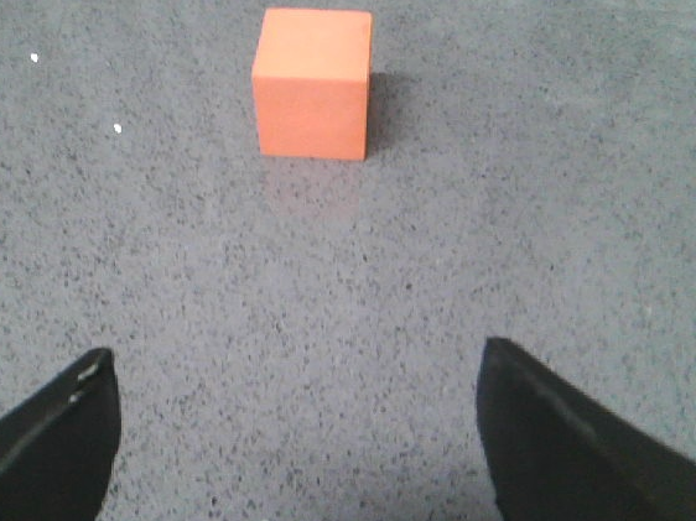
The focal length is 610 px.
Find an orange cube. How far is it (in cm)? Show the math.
Pixel: (312, 66)
Edge pixels: (307, 156), (314, 10)
Size in the image = sqrt((314 - 307)^2 + (156 - 10)^2) = 146 px
Actual size ≈ 8.2 cm
Distance from the camera = focal length * actual size / size in the image = 610 * 8.2 / 146 = 34.3 cm
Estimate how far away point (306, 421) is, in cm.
26.8
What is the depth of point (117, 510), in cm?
24.9
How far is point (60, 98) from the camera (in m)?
0.404
